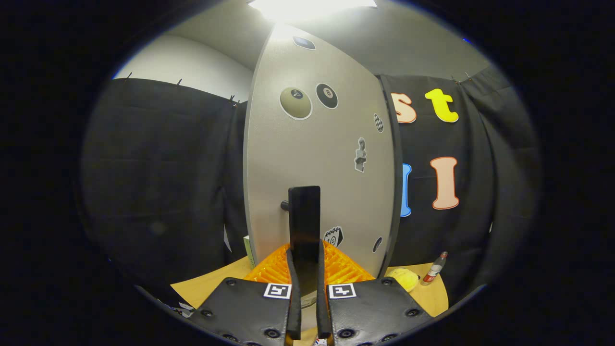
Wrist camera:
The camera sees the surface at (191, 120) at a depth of 28 in.
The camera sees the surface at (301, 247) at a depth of 5 in.
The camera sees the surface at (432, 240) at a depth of 22 in.
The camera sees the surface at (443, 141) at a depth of 21 in.
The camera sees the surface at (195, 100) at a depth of 28 in.
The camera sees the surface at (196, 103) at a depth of 28 in.
